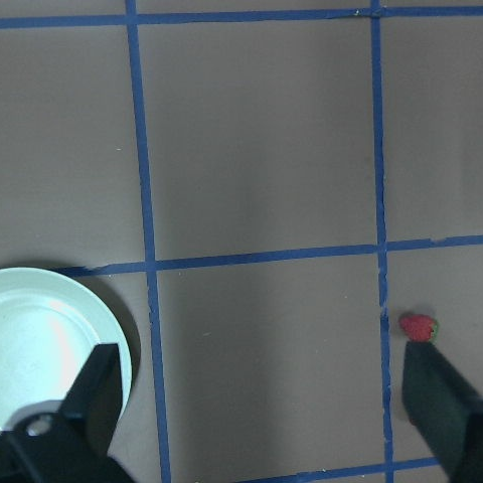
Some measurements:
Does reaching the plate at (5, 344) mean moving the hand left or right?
Left
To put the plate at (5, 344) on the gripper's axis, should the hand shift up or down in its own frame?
Down
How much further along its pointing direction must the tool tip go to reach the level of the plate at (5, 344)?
10.7 inches
